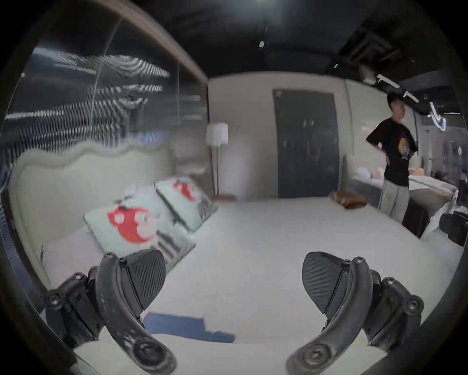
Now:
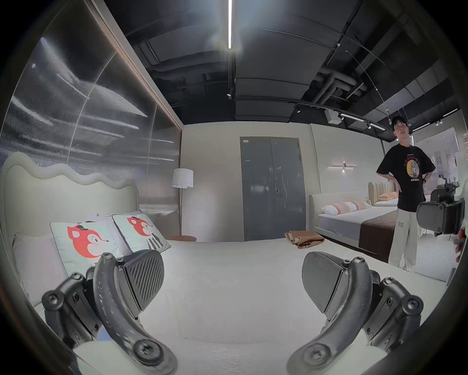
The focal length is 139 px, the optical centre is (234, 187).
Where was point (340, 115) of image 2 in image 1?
[375, 76]
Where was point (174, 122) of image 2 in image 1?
[198, 76]
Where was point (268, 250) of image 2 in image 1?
[318, 210]
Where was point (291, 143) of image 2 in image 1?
[326, 98]
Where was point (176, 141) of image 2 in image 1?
[202, 96]
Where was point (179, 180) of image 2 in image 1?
[213, 137]
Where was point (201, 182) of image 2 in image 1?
[234, 137]
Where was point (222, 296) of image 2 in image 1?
[294, 260]
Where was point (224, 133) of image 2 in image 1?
[254, 85]
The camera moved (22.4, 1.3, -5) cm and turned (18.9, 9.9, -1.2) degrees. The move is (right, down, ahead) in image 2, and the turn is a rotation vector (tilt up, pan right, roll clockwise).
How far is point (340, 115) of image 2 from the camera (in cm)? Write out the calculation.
Same point in image 1: (375, 76)
Lens distortion: too large to triangulate
Depth by eye ~ 220.9 cm
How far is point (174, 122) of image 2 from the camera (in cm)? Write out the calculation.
Same point in image 1: (198, 76)
Lens distortion: too large to triangulate
Depth by eye ~ 263.0 cm
